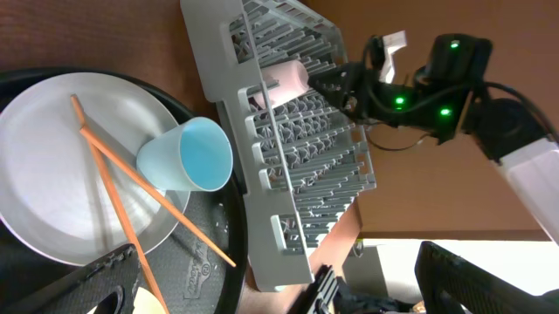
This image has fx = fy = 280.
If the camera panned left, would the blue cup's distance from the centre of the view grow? no
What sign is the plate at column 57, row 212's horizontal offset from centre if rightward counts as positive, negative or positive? negative
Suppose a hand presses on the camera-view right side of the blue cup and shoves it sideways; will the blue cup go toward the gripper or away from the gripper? away from the gripper
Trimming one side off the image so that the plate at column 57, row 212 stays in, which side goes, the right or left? right
